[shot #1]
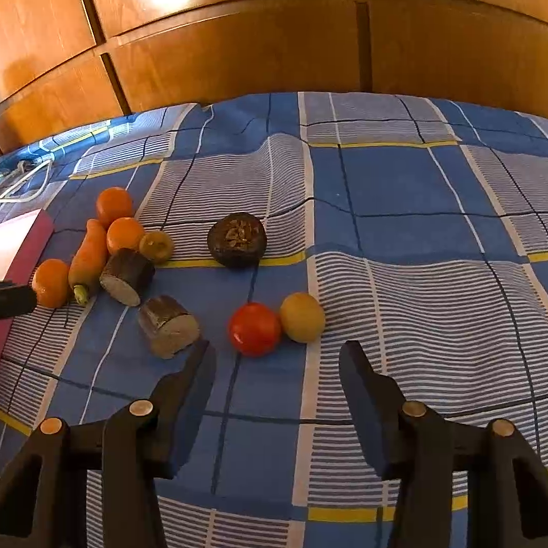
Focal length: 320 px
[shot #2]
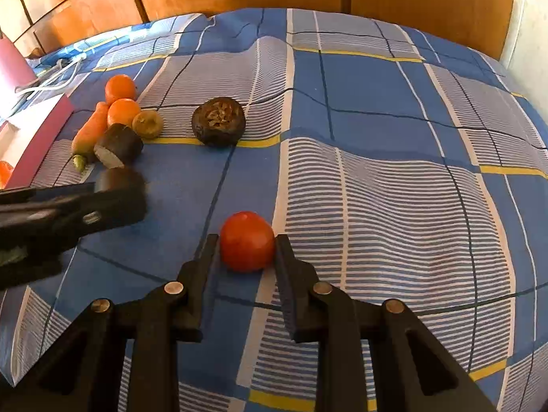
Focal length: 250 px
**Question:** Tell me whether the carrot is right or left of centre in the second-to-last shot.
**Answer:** left

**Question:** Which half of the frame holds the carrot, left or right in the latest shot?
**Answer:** left

